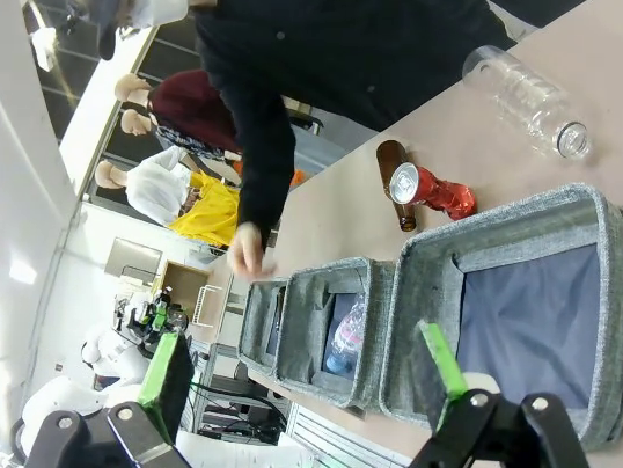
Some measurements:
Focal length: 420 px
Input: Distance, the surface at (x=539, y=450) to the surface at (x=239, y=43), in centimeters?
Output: about 80.3 cm
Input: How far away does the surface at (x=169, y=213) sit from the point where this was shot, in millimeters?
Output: about 2489 mm
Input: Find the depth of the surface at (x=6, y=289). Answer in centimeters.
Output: about 330.1 cm
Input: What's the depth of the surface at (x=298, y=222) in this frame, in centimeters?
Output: about 119.5 cm
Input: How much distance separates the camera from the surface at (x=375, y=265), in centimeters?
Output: about 58.6 cm
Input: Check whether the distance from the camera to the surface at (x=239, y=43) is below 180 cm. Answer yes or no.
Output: yes
